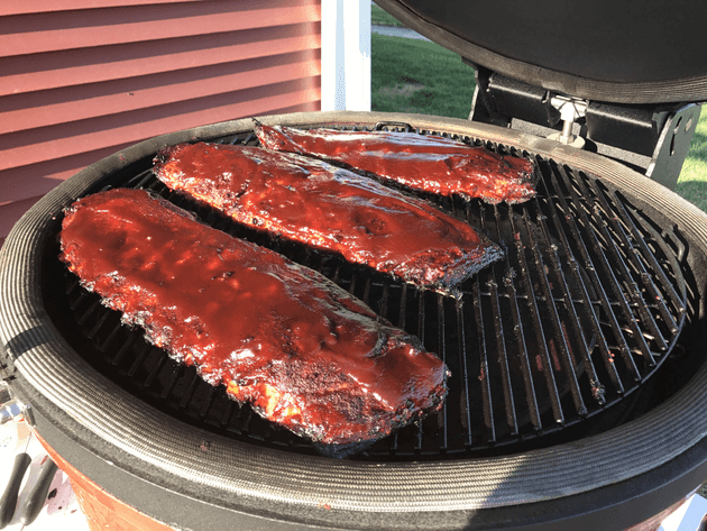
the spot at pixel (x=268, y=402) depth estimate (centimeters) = 57.6
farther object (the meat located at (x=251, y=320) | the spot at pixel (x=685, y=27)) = spot at pixel (x=685, y=27)
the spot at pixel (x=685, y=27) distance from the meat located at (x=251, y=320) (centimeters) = 58.9
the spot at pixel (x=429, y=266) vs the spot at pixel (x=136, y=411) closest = spot at pixel (x=136, y=411)
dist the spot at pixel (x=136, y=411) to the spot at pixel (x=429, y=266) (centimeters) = 30.1
